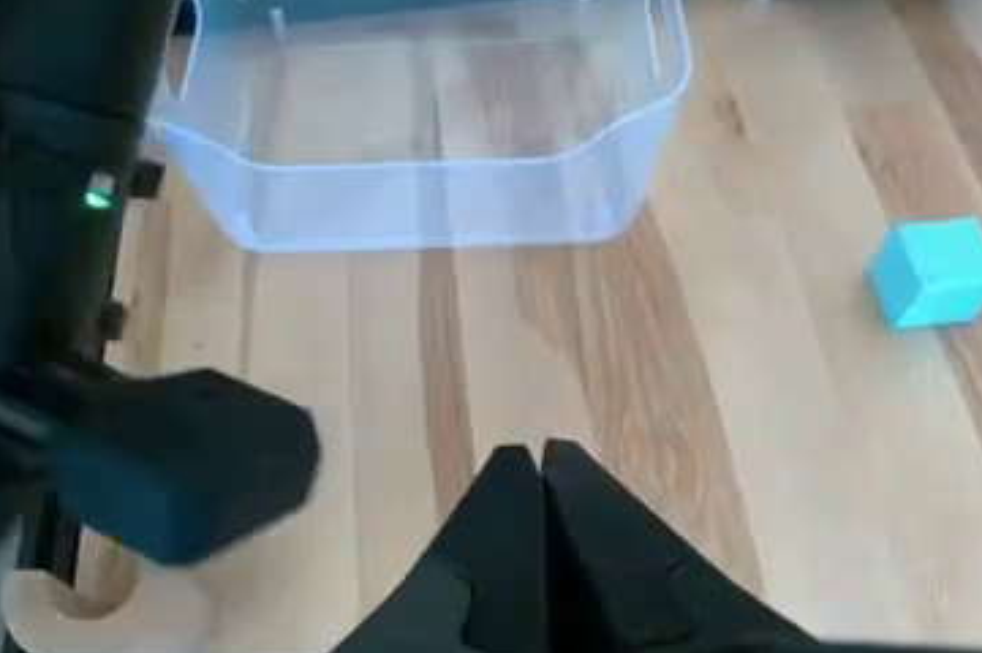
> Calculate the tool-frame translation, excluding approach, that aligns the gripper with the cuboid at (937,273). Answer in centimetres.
16.5 to the right, then 3.3 down
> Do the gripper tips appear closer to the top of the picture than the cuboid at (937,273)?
no
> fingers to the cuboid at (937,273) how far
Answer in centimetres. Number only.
26.3
